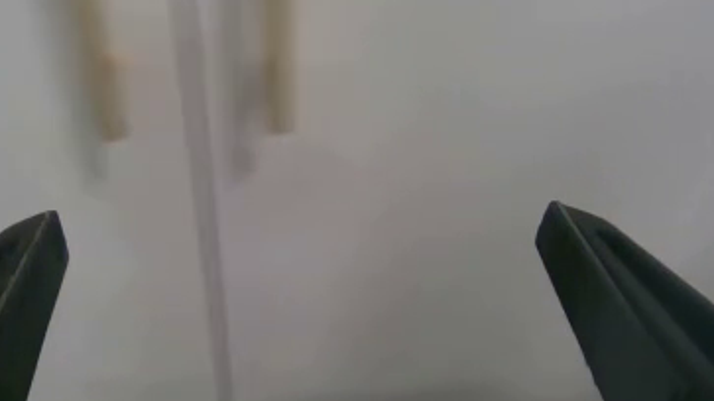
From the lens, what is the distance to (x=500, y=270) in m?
0.444

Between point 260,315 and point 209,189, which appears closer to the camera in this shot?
point 209,189

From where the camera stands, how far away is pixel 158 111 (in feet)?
1.023

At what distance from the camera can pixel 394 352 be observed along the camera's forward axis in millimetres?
489

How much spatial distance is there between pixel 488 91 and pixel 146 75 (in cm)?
17.2

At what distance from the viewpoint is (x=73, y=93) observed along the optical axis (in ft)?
0.969

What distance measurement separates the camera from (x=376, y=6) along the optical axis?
0.985 feet

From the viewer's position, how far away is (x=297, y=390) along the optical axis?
1.653ft

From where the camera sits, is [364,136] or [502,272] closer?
[364,136]

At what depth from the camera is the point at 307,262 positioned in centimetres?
40.4

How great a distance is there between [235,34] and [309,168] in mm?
89

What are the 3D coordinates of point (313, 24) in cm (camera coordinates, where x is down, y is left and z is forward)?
(-8.0, 2.1, 29.9)

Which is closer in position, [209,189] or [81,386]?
[209,189]

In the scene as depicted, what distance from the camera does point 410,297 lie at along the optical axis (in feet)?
1.469

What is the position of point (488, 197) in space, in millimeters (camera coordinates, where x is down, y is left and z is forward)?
(-1, -76, 396)

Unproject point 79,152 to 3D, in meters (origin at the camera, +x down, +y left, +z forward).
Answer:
(-0.026, 0.144, 0.317)

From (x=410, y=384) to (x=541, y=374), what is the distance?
112mm

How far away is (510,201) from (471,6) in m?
0.134

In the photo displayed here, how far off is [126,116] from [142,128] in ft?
0.033

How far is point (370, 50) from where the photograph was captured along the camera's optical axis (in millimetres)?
314

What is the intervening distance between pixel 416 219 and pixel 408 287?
64mm
